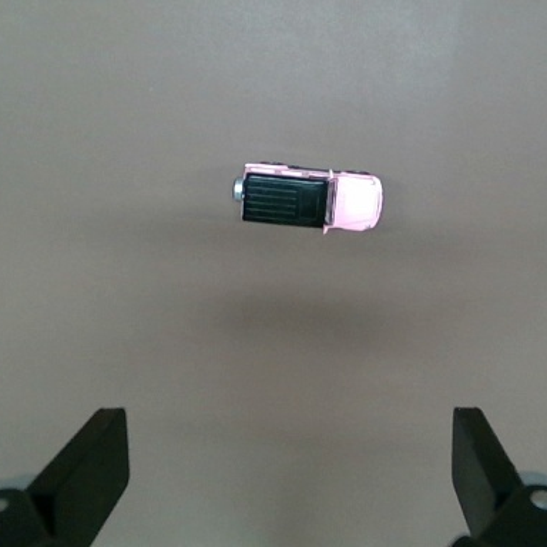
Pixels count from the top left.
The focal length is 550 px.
- Is the robot's tool lined up with the toy at x=306, y=197, allowing 3 cm of error? (Y/N)
- N.
- How far forward is the toy at x=306, y=197, measured from the fingertips along where the gripper points? In cm, please.
- 31.7 cm.
